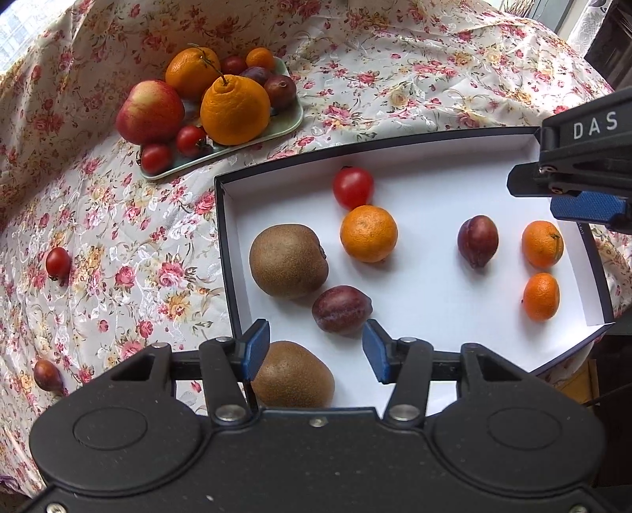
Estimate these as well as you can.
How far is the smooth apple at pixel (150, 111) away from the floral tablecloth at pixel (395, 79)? approximately 271 millimeters
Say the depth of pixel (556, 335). approximately 202 millimeters
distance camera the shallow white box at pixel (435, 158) approximately 251 millimeters
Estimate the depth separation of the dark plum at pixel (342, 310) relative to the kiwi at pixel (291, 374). approximately 26 millimeters
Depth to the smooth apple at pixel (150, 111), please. approximately 227 millimeters
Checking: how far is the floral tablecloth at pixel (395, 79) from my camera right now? approximately 294 millimeters
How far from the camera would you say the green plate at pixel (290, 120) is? approximately 277 millimeters
